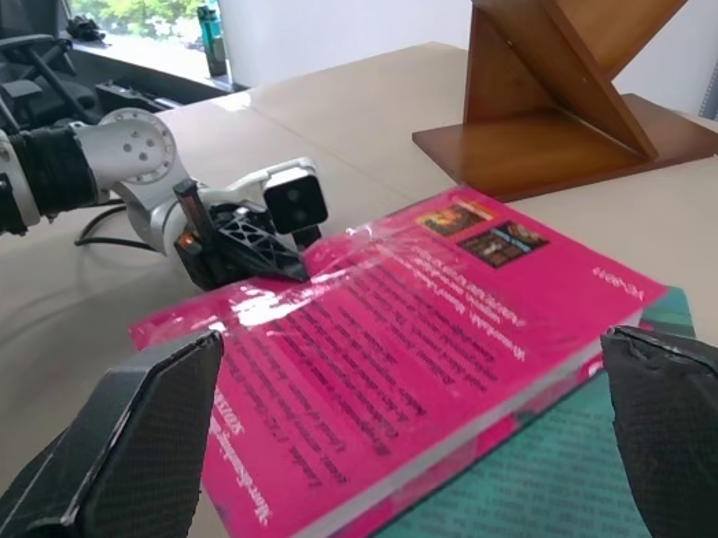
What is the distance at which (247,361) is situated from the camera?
263 mm

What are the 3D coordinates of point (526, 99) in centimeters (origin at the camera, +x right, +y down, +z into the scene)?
(18.4, -18.6, 59.9)

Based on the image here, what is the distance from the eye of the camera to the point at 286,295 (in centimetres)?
30.4

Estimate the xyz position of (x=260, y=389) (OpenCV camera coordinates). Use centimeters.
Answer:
(-4.6, 5.5, 24.8)

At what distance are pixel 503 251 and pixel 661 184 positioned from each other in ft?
0.858

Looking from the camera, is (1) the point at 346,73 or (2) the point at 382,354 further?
(1) the point at 346,73

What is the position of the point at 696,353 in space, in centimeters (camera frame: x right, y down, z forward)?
(4.8, 1.2, 7.7)

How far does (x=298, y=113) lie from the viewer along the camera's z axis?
0.679 metres

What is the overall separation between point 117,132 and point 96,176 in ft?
0.112

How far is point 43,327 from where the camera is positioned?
37.6 centimetres

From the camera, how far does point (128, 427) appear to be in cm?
6.6

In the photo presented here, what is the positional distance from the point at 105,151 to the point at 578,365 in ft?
1.063

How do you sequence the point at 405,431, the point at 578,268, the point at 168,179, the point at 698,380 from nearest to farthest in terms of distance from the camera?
1. the point at 698,380
2. the point at 405,431
3. the point at 578,268
4. the point at 168,179

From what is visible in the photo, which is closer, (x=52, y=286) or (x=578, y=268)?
(x=578, y=268)

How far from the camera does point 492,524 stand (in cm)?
22.9

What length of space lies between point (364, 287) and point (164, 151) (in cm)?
19.0

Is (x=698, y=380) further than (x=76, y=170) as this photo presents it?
No

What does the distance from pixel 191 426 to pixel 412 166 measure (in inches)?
19.00

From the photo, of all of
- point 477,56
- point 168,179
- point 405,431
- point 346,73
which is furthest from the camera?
point 346,73

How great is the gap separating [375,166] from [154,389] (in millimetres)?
492

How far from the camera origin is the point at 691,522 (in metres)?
0.070

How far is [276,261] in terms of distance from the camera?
32.0 centimetres

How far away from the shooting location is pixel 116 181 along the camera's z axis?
14.78 inches
